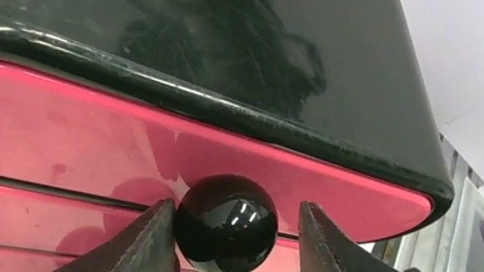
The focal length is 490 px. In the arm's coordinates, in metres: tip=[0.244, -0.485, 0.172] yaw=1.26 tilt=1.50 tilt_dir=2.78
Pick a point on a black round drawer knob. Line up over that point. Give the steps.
Black round drawer knob: pixel (226, 223)
Where the gripper would land: (237, 212)
Offset right in the image: about -0.010 m
Offset up in the image: about -0.011 m
Image right, in the arm's axes = (cos(yaw), sin(yaw)) = (cos(1.26), sin(1.26)) = (0.306, 0.952)
Image up, in the arm's axes = (-sin(yaw), cos(yaw)) = (-0.952, 0.306)
Move = offset right * image right + offset up * image up = -0.010 * (0.306, 0.952) + (-0.011) * (-0.952, 0.306) = (0.007, -0.013) m
Goal = tip + move = (0.244, -0.485) + (0.007, -0.013) = (0.251, -0.498) m
Length of the move = sqrt(0.007^2 + (-0.013)^2) = 0.015 m
Lined up already (within 0.02 m)? 0.015 < 0.02, so yes
